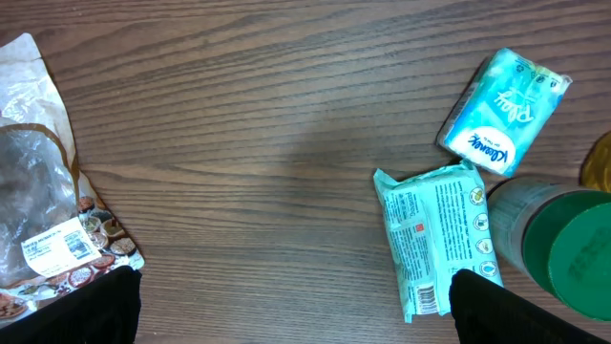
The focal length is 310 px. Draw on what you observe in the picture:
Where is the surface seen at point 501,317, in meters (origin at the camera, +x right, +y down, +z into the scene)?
(0.047, 0.034, 0.072)

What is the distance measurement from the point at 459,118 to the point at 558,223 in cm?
8.7

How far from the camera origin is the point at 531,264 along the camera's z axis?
176 millimetres

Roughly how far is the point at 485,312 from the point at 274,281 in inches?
8.46

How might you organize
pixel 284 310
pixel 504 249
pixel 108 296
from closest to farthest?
pixel 108 296 < pixel 504 249 < pixel 284 310

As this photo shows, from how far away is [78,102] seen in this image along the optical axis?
272 millimetres

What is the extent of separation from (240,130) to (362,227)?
130 mm

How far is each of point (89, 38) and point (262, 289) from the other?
26.4 centimetres

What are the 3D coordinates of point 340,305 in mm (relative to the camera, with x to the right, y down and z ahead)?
(33, 116, 266)

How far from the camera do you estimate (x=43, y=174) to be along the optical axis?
0.929 ft

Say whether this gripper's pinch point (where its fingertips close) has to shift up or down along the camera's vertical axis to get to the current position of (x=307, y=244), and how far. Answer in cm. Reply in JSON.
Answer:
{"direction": "down", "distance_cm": 2.8}

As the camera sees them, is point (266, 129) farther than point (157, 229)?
No

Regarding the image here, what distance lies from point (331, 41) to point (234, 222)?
0.169 m

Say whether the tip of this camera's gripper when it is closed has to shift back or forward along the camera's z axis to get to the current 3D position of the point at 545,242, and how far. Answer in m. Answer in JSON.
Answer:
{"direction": "forward", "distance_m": 0.071}

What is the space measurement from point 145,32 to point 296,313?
273mm

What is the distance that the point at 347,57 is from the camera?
0.789 feet

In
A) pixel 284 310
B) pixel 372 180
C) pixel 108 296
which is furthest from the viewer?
pixel 284 310

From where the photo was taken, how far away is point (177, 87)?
26.0 centimetres

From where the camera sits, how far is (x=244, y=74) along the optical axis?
251 millimetres

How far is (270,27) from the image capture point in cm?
24.4

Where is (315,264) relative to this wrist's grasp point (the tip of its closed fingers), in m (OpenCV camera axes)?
(0.011, 0.045, 0.170)

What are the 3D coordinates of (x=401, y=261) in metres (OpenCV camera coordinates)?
(0.075, 0.069, 0.234)

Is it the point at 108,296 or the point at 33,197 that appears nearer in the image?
the point at 108,296

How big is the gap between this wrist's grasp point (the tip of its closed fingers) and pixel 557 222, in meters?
0.153

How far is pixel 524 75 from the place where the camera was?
0.661ft

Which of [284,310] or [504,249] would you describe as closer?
[504,249]

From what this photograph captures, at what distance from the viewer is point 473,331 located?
0.274 feet
